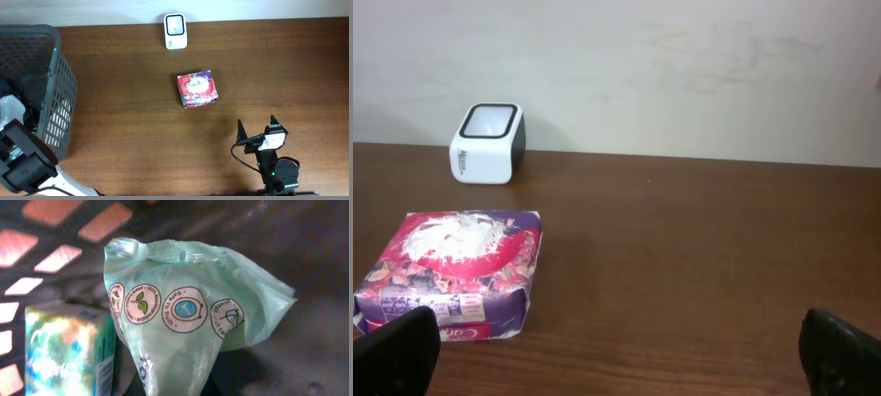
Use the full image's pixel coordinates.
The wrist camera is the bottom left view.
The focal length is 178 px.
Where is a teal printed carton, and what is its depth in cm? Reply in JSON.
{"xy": [66, 347], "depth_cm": 9.7}
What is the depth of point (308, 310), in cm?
8.3
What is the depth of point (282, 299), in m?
0.079
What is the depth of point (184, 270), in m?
0.082
